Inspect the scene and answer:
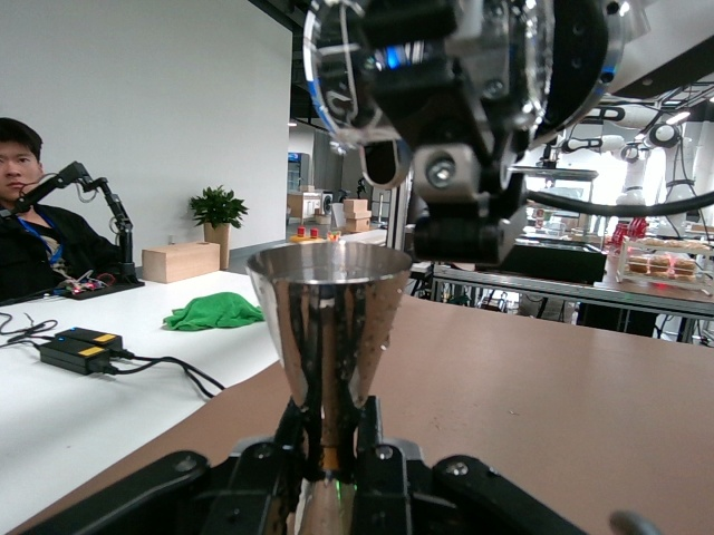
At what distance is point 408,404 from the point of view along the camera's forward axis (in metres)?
0.644

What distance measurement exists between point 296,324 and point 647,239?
208.2 cm

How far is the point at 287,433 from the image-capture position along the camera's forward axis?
0.453 feet

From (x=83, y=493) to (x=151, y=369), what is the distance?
30.2 cm

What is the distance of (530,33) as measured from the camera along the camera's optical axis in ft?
0.480

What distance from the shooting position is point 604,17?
17.8 cm

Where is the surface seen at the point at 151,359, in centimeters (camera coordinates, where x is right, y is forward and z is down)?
(-34.9, 71.7, 14.6)

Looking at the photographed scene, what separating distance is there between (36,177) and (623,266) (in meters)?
2.174

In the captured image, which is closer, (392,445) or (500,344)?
(392,445)

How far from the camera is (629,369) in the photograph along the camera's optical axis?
0.835 m

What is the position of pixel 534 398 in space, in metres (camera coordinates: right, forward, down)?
(0.280, 0.690, 0.203)

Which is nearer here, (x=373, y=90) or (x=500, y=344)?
(x=373, y=90)

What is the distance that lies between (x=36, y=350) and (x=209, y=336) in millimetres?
286

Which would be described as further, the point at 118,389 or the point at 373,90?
the point at 118,389

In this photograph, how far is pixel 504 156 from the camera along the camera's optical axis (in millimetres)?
163

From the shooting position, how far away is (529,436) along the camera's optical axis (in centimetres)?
57.8

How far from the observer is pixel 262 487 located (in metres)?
0.107
